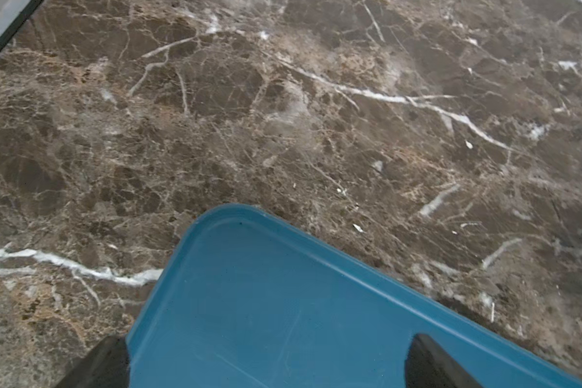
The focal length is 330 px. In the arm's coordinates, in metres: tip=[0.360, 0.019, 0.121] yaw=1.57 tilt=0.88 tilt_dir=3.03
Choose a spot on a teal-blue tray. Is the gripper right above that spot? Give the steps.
Teal-blue tray: at (273, 331)
Going straight down, the gripper lands at: (236, 341)
Offset right in the image ≈ 0.022 m
Offset up in the image ≈ 0.005 m
Image right, in the arm's axes = (cos(yaw), sin(yaw)) = (cos(1.57), sin(1.57)) = (0.001, 1.000)
Image up, in the arm's axes = (-sin(yaw), cos(yaw)) = (-1.000, 0.001)
Move = offset right × image right + offset up × image up = 0.022 × (0.001, 1.000) + 0.005 × (-1.000, 0.001) = (-0.005, 0.022) m
Target = tip + move = (0.360, 0.019) + (-0.005, 0.022) = (0.355, 0.041) m
Length of the move = √((-0.005)² + 0.022²) = 0.023 m
Lined up (within 0.02 m)? 0.023 ≥ 0.02, so no
